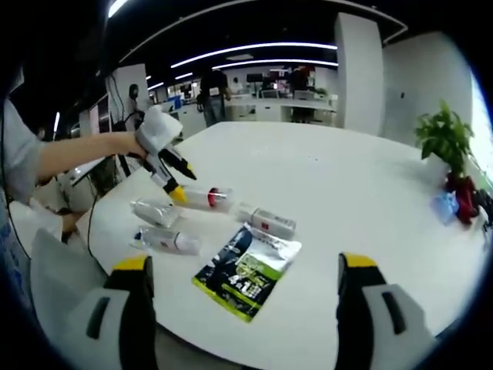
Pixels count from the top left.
[request] open gripper how much for the small bottle at (260, 219)?
[reply] Approximately 1.4 inches.
